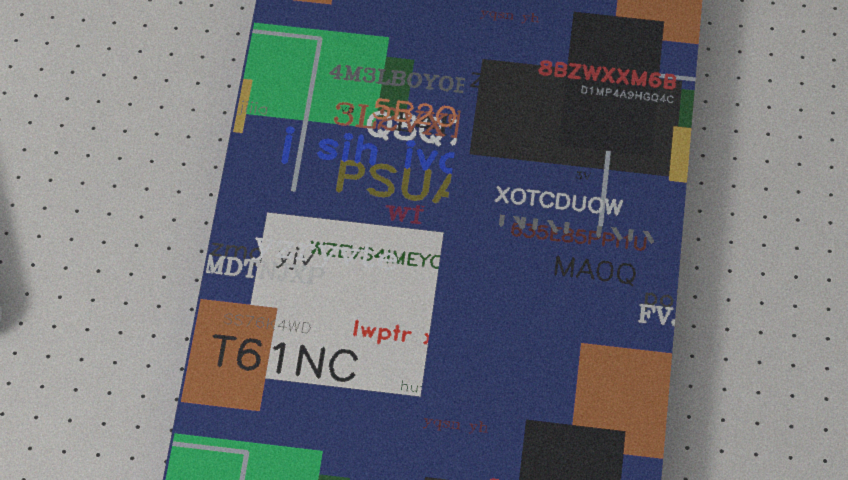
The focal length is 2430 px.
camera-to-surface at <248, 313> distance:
69 cm.
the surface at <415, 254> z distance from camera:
70 cm.
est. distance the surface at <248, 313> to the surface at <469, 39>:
11 cm.
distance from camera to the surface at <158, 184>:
72 cm.
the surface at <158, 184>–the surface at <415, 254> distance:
8 cm.
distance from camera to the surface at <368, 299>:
69 cm.
